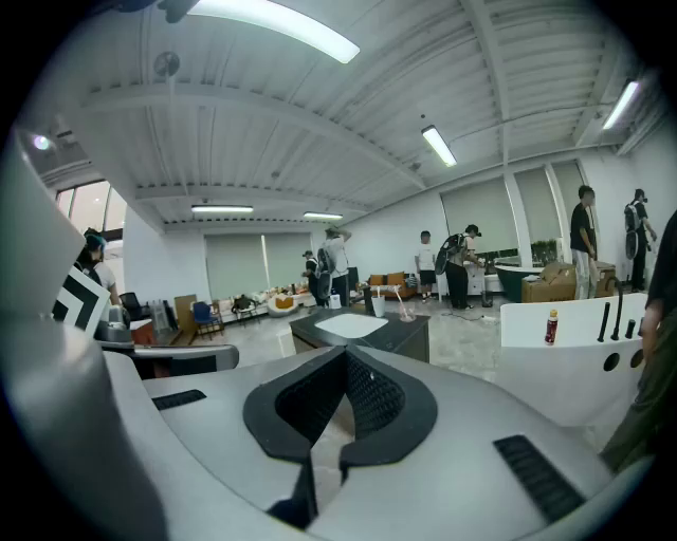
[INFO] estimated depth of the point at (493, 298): 8ft.
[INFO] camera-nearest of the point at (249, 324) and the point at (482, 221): The point at (482, 221).
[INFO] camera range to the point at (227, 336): 9ft.
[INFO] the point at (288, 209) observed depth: 14ft.
